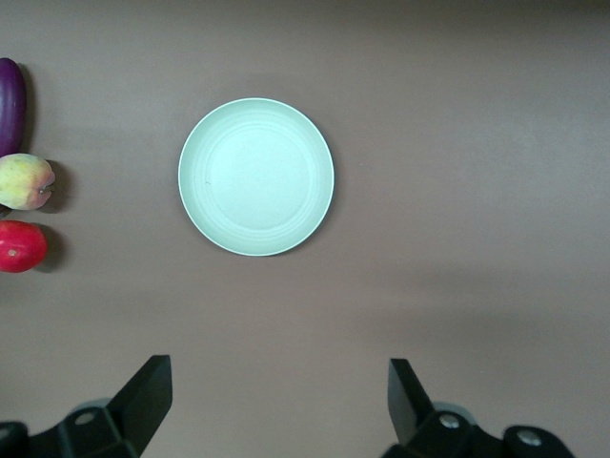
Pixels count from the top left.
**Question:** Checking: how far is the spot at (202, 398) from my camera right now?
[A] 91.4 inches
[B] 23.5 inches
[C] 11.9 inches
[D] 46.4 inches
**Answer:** [B] 23.5 inches

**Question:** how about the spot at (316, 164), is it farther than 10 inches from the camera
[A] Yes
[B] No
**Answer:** [A] Yes

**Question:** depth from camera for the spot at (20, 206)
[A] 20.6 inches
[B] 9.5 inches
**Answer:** [A] 20.6 inches

